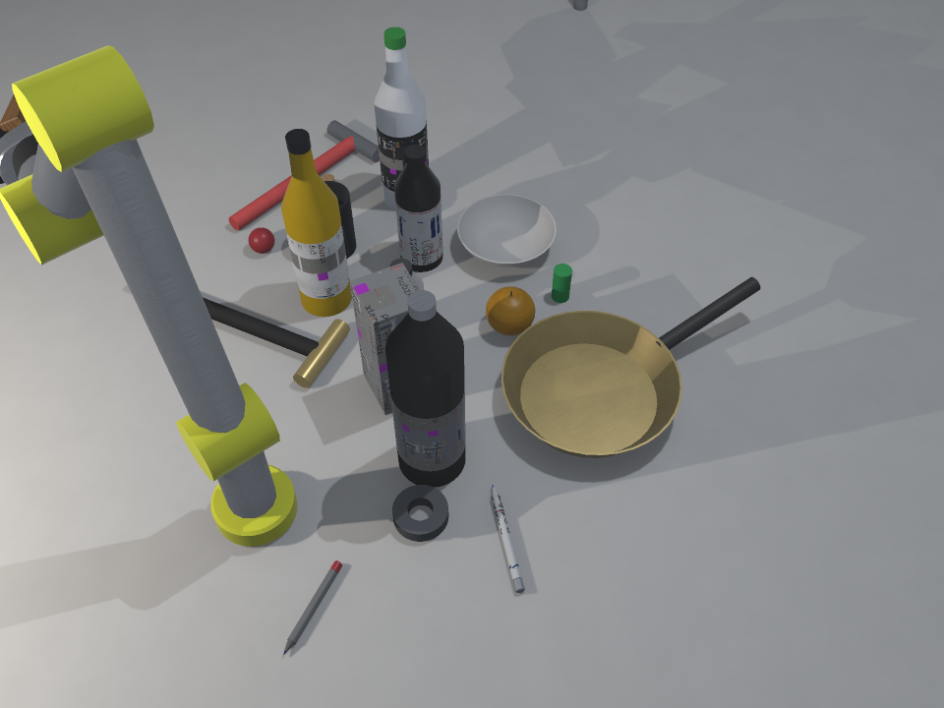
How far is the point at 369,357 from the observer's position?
4.149 ft

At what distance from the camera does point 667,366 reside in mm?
1318

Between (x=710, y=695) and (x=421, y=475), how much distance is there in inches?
16.68

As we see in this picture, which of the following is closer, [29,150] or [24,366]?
[29,150]

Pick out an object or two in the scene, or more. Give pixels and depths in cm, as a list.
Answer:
- bottle (419, 211): 137.6 cm
- hammer (286, 338): 136.3 cm

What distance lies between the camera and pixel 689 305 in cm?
143.1

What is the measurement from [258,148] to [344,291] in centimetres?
40.2

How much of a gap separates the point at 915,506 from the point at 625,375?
0.40 meters

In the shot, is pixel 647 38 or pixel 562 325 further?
pixel 647 38

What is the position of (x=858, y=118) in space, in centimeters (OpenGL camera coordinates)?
(67.7, 41.2, -169.8)

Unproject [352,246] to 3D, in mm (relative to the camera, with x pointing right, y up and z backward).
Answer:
(-183, 165, -1486)

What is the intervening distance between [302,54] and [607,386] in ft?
3.04

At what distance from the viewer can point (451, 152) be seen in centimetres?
164.4

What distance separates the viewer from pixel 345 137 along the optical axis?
1637mm

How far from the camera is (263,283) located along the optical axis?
4.790ft

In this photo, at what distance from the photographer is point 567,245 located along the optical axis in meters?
1.51

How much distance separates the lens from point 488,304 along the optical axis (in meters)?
1.37

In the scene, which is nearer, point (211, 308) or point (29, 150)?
point (29, 150)
